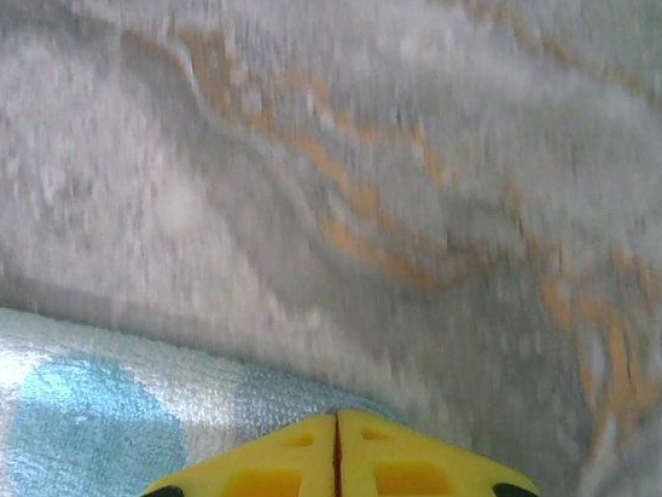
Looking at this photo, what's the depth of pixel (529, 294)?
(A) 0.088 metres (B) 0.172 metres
(A)
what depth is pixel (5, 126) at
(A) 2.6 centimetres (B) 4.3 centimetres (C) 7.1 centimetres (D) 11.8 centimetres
(D)
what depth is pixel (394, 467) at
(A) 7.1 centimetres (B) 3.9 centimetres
(A)
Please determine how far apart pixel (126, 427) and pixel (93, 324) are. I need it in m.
0.026 metres
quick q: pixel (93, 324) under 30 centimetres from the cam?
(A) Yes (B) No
(A)
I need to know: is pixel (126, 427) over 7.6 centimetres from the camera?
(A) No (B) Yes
(B)
